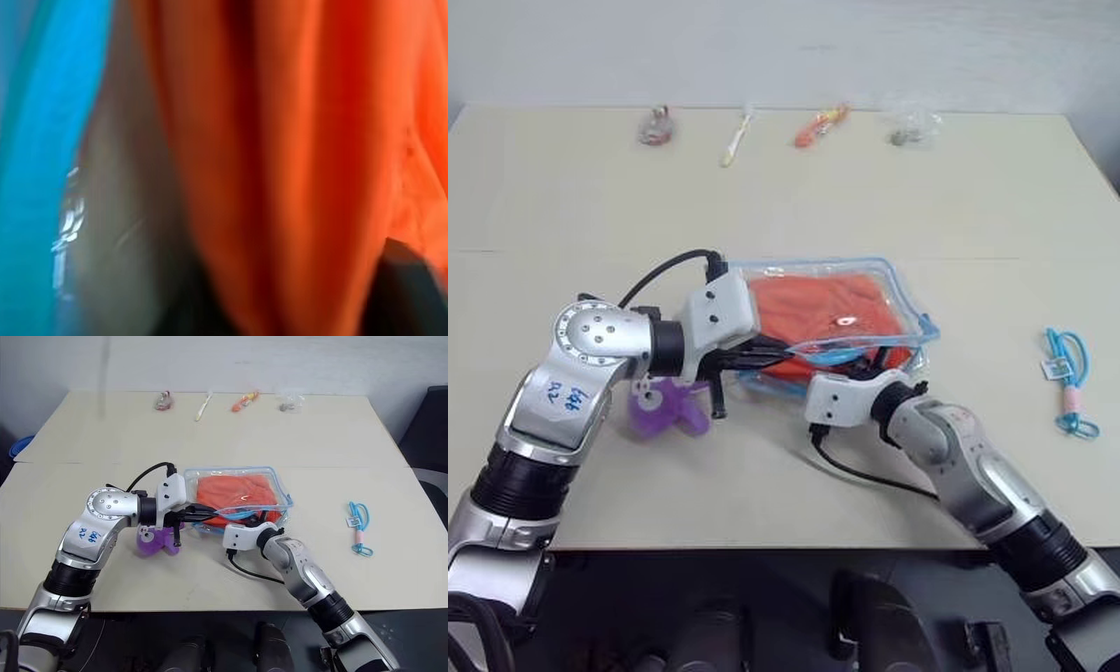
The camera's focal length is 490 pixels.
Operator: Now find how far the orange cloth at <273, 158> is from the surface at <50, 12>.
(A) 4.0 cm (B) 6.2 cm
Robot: A
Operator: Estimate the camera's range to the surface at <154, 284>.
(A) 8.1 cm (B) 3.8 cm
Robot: A
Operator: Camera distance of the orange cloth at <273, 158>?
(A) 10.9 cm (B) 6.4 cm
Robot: B
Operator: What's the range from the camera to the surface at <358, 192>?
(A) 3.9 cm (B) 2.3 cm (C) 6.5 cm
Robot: C
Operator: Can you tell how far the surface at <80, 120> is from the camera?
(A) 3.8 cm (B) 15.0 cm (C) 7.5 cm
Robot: C
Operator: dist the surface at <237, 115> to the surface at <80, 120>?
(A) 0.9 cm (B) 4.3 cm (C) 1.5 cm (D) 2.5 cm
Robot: D
